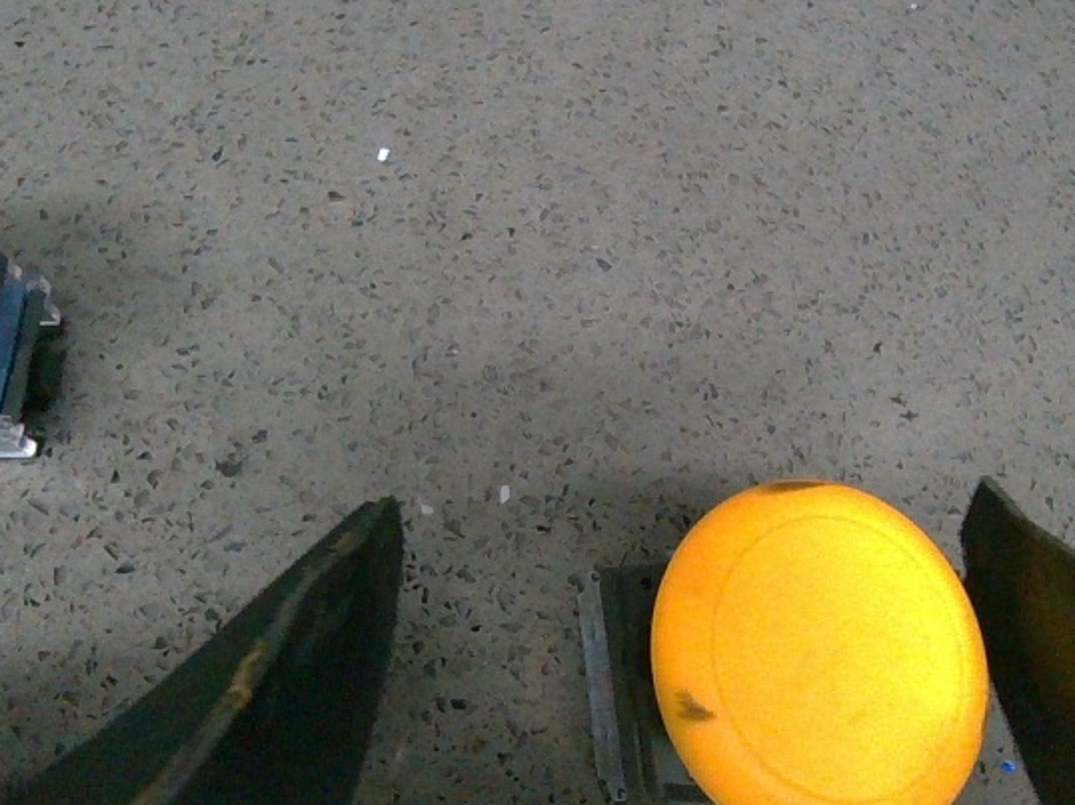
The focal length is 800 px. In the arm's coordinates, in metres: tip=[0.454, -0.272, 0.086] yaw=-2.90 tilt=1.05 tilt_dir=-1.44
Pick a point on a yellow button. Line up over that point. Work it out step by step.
Yellow button: at (820, 654)
Spot straight below the gripper: (603, 579)
Gap right in the picture ≈ 0.011 m
Gap up in the picture ≈ -0.018 m
Picture right, in the arm's axes = (cos(yaw), sin(yaw)) = (cos(-2.90), sin(-2.90)) = (-0.971, -0.239)
Picture up, in the arm's axes = (-sin(yaw), cos(yaw)) = (0.239, -0.971)
Move = gap right × picture right + gap up × picture up = 0.011 × (-0.971, -0.239) + (-0.018) × (0.239, -0.971) = (-0.015, 0.015) m
Goal = tip + move = (0.454, -0.272) + (-0.015, 0.015) = (0.439, -0.257) m
Length of the move = √((-0.015)² + 0.015²) = 0.021 m
Lined up before moving (within 0.02 m)? 0.021 ≥ 0.02, so no
